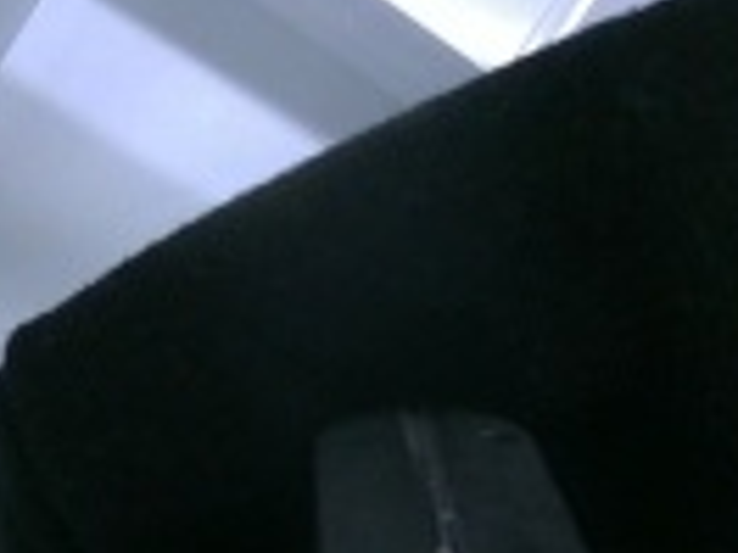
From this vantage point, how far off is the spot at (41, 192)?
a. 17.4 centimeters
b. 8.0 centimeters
a. 17.4 centimeters

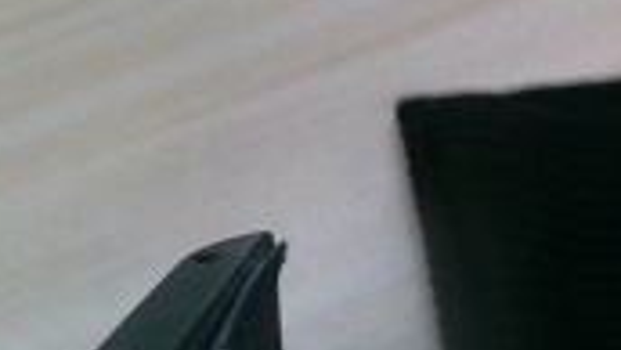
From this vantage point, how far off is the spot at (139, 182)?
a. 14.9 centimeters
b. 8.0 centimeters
a. 14.9 centimeters

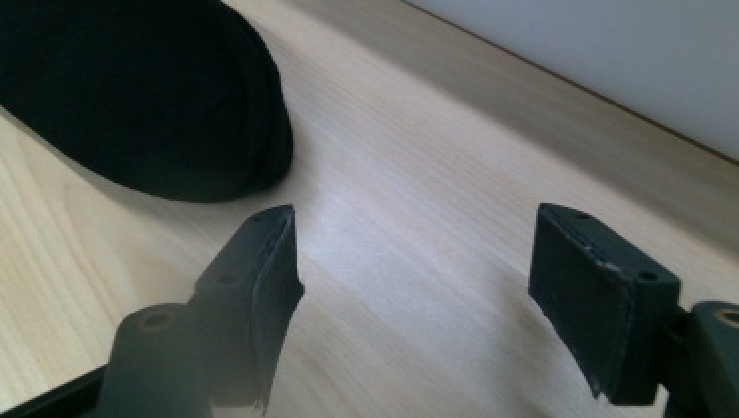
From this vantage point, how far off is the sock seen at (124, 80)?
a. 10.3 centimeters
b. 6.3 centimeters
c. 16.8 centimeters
c. 16.8 centimeters

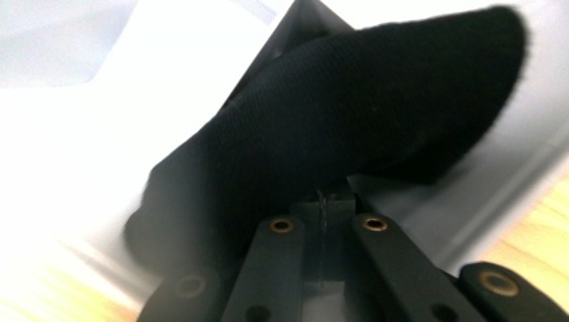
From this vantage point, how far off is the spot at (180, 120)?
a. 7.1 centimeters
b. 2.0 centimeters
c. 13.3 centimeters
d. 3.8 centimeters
c. 13.3 centimeters

